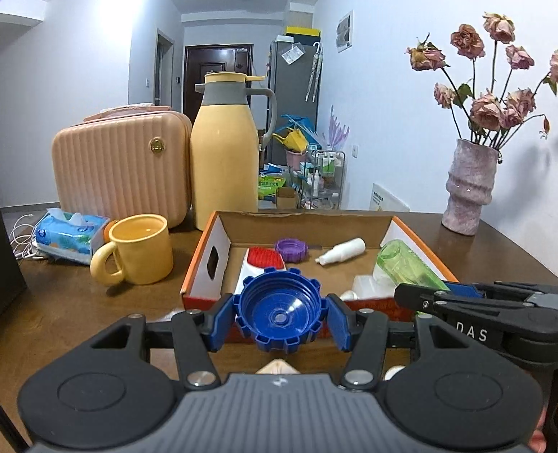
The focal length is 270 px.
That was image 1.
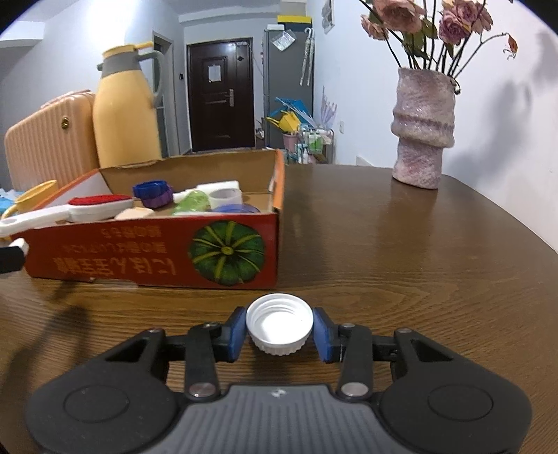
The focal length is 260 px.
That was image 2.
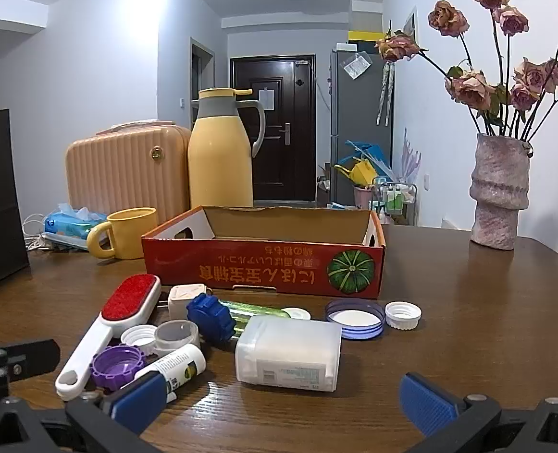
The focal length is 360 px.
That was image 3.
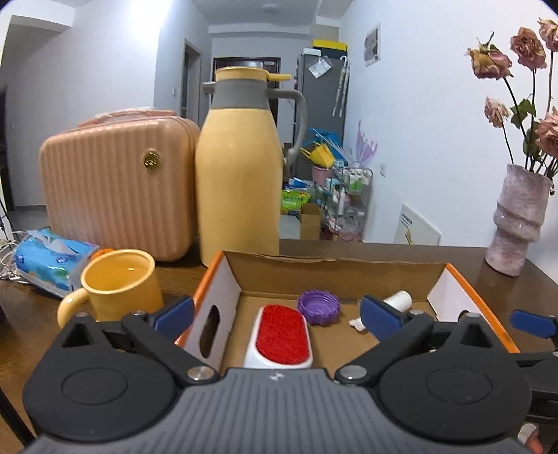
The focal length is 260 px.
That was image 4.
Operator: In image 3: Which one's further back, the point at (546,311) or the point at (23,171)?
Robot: point at (23,171)
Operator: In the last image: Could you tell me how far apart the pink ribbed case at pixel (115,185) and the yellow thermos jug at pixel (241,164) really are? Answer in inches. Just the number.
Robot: 7.8
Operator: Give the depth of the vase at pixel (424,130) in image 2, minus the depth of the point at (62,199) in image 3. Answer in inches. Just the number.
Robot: -106.2
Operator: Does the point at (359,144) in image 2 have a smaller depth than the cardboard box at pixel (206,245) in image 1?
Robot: Nope
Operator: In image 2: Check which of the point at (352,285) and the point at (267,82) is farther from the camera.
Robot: point at (267,82)
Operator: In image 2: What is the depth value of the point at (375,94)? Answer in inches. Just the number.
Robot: 41.1
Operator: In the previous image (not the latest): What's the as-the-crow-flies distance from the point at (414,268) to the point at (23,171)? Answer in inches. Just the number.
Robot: 154.5
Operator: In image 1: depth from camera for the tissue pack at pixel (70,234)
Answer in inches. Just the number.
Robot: 14.1
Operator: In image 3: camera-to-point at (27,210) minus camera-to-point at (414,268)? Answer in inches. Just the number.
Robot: 103.3
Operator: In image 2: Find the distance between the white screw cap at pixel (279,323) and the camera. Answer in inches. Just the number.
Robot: 5.5
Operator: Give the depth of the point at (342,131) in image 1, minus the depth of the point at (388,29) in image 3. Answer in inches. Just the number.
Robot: -32.8
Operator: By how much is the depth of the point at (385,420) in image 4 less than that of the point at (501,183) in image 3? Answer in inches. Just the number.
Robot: 22.6
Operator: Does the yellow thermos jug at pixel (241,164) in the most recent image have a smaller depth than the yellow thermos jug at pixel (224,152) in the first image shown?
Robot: Yep
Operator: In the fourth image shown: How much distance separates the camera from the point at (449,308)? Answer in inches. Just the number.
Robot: 11.5
